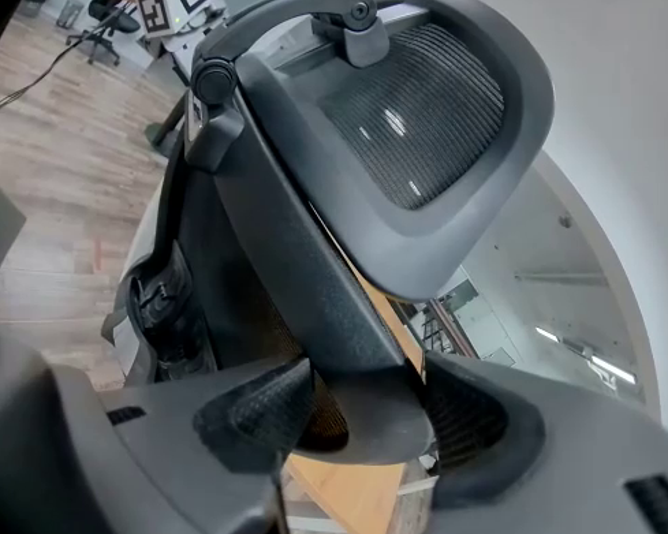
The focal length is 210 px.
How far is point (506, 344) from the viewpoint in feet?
14.265

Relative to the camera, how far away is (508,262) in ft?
14.145

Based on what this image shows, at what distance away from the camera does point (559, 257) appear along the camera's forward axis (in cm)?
244.3

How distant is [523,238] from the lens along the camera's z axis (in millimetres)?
3238

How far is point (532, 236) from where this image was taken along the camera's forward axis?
9.734 feet
